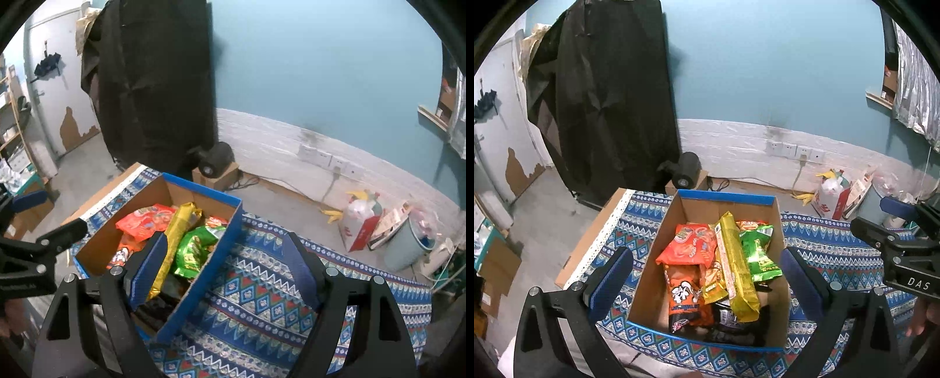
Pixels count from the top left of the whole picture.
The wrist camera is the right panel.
Need the closer of the small box located at (x=702, y=182) and the green bag located at (x=758, y=253) to the camera.
Answer:
The green bag
Give me the range from the camera to the orange bag located at (x=691, y=245).
Answer:
About 29.6 cm
Relative to the camera, is the long yellow pack located at (x=736, y=267) nearer than the black coat located at (x=605, y=102)? (yes/no)
Answer:
Yes
Report the depth difference of pixel (x=667, y=142) with respect to pixel (x=706, y=268).
Answer:
About 63.1 cm
How far from the camera would you say pixel (x=717, y=180) is?
Answer:
About 115.6 cm
